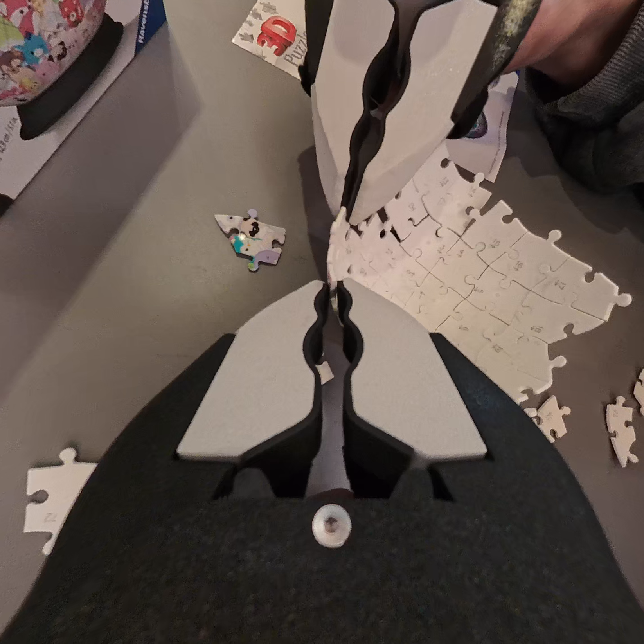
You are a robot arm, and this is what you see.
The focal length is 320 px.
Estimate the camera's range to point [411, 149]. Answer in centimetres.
Estimated at 12.2cm.
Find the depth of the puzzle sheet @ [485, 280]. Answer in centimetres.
About 17.7cm.
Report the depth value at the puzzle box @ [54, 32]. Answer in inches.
5.5in from the camera.
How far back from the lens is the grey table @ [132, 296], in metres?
That's 0.168m.
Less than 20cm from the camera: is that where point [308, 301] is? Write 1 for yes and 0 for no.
1
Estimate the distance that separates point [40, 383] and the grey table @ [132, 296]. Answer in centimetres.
5.4cm
